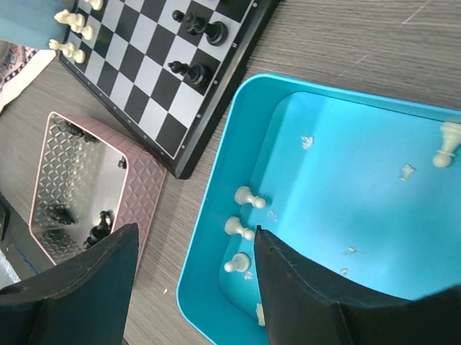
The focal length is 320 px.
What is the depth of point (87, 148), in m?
0.42
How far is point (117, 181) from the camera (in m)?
0.38
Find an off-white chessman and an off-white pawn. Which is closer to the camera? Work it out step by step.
Off-white chessman: at (68, 48), depth: about 40.0 cm
Off-white pawn: at (244, 196), depth: about 25.5 cm
Comparison: 25.5 < 40.0
Closer: off-white pawn
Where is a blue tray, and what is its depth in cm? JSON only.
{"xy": [336, 159], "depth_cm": 22.1}
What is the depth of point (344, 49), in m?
0.22
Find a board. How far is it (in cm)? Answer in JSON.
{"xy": [171, 114], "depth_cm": 30.1}
